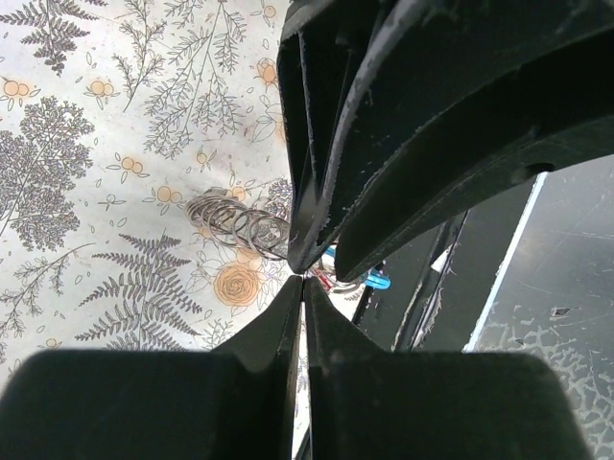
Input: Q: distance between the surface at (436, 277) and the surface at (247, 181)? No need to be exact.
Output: 0.20 m or so.
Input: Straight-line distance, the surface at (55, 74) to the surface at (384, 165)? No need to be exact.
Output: Somewhere around 0.30 m.
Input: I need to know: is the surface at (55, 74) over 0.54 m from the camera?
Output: No
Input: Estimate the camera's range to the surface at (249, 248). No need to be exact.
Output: 0.33 m or so.
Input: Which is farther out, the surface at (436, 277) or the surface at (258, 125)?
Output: The surface at (436, 277), it's more distant.
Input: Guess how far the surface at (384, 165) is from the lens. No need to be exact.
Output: It's roughly 0.09 m from the lens.
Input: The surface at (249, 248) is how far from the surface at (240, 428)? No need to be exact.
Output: I get 0.29 m.
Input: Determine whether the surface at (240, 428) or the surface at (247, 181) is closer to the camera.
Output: Closer: the surface at (240, 428)
